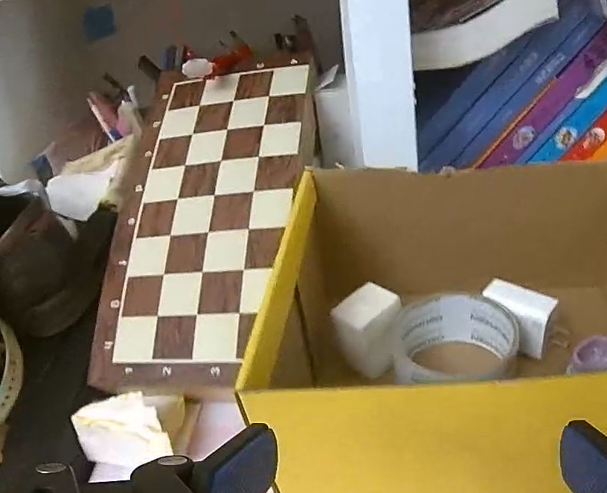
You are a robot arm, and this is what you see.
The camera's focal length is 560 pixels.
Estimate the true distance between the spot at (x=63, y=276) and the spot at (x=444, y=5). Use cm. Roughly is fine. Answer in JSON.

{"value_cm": 37}

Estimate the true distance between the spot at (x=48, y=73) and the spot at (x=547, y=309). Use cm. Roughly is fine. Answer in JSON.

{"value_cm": 61}

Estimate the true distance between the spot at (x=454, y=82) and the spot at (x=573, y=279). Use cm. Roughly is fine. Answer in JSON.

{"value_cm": 20}

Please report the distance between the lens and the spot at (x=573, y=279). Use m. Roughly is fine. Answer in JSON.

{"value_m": 0.41}

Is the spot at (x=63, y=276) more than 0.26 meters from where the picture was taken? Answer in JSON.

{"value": true}

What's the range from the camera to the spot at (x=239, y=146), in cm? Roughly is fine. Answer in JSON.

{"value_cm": 43}

